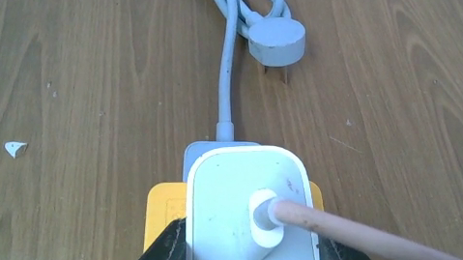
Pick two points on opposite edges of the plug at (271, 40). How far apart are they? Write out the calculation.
Physical size ≈ 3.8 cm
Edges: (248, 28), (301, 57)
Size in pixels = √((301 - 248)² + (57 - 28)²) = 60 px
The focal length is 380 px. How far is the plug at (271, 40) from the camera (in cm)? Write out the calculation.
Distance = focal length × physical size / size in pixels = 380 × 3.8 / 60 = 24.1 cm
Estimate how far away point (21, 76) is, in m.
0.241
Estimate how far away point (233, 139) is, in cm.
21.8
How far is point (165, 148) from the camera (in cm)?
22.5
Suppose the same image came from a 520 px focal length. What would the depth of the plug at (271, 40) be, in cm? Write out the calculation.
Distance = focal length × physical size / size in pixels = 520 × 3.8 / 60 = 32.9 cm
